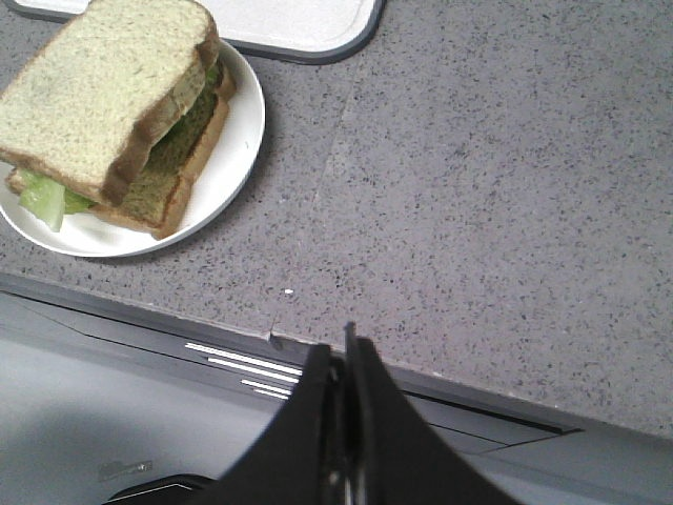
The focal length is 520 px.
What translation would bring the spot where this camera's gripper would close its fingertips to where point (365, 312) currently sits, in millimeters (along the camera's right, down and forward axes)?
(15, 10, 180)

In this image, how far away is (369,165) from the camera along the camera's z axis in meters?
0.337

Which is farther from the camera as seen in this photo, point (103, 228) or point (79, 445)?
point (79, 445)

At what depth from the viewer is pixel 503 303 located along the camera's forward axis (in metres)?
0.291

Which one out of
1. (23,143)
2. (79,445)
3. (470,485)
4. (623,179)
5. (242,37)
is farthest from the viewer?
(79,445)

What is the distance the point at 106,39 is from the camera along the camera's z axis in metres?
0.313

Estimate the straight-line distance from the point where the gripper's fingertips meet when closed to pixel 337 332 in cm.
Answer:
17.7

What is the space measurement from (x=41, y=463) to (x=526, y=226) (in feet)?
3.809

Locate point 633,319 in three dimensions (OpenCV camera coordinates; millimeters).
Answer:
(162, 43, 282)

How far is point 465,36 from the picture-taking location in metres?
0.375

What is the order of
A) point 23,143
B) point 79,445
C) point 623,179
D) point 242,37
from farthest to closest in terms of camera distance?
point 79,445
point 242,37
point 623,179
point 23,143

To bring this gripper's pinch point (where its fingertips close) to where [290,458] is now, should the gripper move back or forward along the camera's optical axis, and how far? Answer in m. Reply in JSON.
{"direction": "back", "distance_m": 0.045}

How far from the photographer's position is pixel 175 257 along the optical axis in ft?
1.051

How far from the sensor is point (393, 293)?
30.0cm

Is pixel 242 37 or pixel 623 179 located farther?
pixel 242 37

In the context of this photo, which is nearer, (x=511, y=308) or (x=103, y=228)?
(x=511, y=308)

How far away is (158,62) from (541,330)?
10.26 inches

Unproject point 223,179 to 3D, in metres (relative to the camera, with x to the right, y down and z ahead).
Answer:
(-0.070, -0.039, 0.333)

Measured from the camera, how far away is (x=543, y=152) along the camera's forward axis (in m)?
0.329

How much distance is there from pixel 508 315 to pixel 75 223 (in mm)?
269

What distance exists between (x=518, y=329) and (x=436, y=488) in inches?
9.42

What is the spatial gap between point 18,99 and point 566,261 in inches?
12.98

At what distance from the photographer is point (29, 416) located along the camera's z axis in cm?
112.8

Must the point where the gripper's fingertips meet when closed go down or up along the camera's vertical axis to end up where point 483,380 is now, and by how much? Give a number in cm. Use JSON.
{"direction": "down", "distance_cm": 4.2}

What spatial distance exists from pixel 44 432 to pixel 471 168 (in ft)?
3.756

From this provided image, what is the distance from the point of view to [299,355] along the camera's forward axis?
32.0 centimetres

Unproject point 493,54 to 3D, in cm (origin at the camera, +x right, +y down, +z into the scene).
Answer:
(11.3, -13.0, 36.6)
